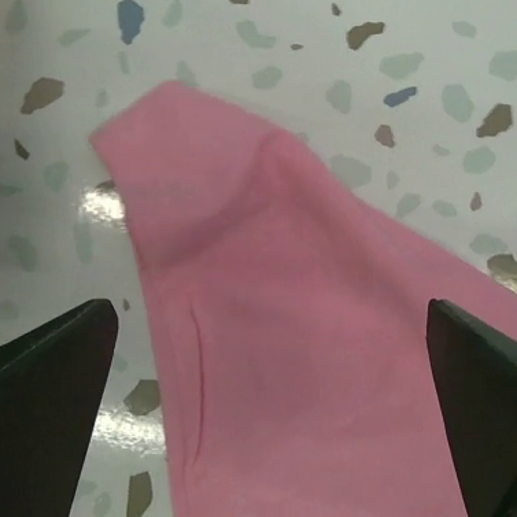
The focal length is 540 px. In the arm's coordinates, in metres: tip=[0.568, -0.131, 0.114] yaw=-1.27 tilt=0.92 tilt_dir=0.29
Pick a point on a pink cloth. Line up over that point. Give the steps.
Pink cloth: at (287, 292)
Spot straight below the gripper: (274, 292)
Error right in the image ≈ 0.005 m
Error up in the image ≈ -0.001 m
Image right, in the arm's axes = (cos(yaw), sin(yaw)) = (cos(-1.27), sin(-1.27)) = (0.296, -0.955)
Image up, in the arm's axes = (-sin(yaw), cos(yaw)) = (0.955, 0.296)
Move = error right × image right + error up × image up = 0.005 × (0.296, -0.955) + (-0.001) × (0.955, 0.296) = (0.001, -0.005) m
Goal = tip + move = (0.568, -0.131) + (0.001, -0.005) = (0.569, -0.136) m
Distance to move = √(0.001² + (-0.005)²) = 0.005 m
Lined up to begin with (within 0.02 m)? 0.005 < 0.02, so yes
